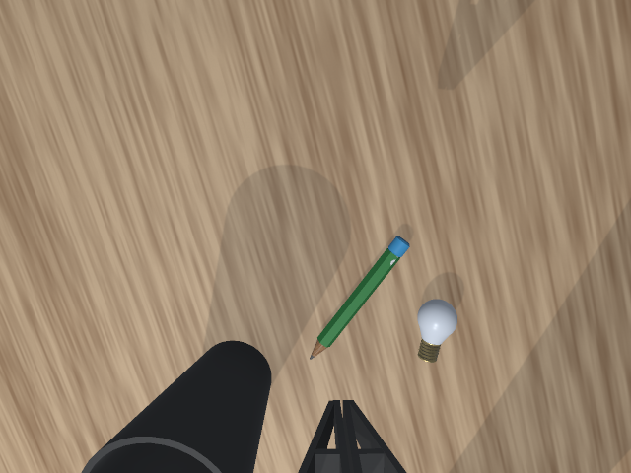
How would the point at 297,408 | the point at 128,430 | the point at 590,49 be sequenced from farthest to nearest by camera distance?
the point at 297,408 → the point at 590,49 → the point at 128,430

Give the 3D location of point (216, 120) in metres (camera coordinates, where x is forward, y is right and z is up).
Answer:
(0.248, -0.060, 0.070)

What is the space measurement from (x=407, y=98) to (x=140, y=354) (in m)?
0.24

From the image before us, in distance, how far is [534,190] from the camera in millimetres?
237

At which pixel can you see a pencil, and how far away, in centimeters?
(361, 295), 24.9 centimeters

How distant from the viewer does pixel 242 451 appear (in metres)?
0.18

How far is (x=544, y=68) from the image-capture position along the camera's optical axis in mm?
224

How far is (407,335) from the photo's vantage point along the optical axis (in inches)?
10.28

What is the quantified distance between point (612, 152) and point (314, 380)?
225mm

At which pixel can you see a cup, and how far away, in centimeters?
(197, 419), 18.1 centimeters

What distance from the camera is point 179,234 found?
10.39 inches

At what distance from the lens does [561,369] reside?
25.5cm

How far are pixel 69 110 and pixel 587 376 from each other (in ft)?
1.19

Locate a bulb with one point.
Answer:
(435, 327)

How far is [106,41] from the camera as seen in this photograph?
9.67 inches

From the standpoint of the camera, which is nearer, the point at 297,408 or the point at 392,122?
the point at 392,122

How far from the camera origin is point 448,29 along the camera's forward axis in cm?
22.6

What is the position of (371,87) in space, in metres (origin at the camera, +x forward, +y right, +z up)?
(0.235, 0.032, 0.086)

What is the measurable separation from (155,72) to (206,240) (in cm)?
10.6

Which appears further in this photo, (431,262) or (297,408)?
(297,408)
